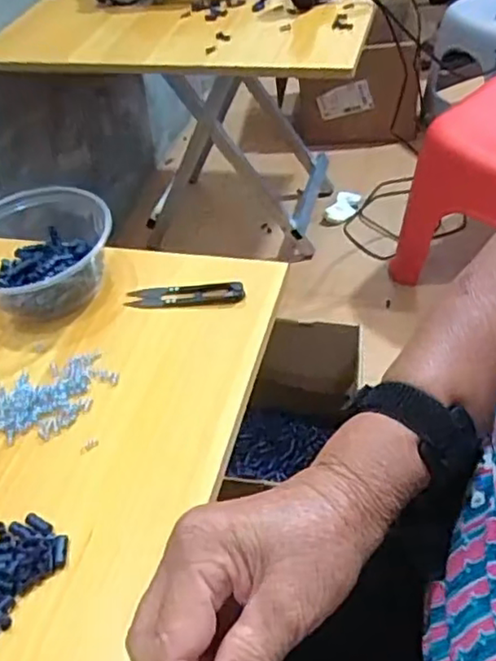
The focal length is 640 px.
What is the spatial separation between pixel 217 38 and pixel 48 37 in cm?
24.4

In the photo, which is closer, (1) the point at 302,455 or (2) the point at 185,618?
(2) the point at 185,618

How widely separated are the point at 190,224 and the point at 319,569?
1.18 metres

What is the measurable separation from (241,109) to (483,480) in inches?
49.65

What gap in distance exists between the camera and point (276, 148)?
1.59 m

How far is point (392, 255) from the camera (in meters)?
1.30

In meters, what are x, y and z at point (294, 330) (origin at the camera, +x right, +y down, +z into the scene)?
(0.062, -0.001, 0.854)

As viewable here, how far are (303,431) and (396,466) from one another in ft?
2.39

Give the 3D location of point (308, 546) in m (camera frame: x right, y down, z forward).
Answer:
(0.026, 0.091, 0.271)

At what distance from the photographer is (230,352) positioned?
511mm

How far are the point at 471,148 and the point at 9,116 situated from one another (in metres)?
0.89

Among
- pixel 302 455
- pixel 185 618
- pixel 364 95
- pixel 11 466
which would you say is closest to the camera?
pixel 185 618

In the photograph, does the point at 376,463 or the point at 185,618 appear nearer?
the point at 185,618

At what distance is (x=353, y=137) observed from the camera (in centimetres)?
161.8

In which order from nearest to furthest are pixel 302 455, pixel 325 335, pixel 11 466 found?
pixel 11 466, pixel 325 335, pixel 302 455

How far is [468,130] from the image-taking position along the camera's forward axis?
1.15 metres

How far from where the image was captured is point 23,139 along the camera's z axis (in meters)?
1.30

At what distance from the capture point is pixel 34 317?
55.6 cm

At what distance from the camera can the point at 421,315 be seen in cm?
119.3

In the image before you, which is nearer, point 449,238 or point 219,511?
point 219,511

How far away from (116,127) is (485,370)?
1314 mm

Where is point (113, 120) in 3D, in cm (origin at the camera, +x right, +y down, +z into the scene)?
(-30.5, -47.7, 145.3)

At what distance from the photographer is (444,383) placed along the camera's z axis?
316mm
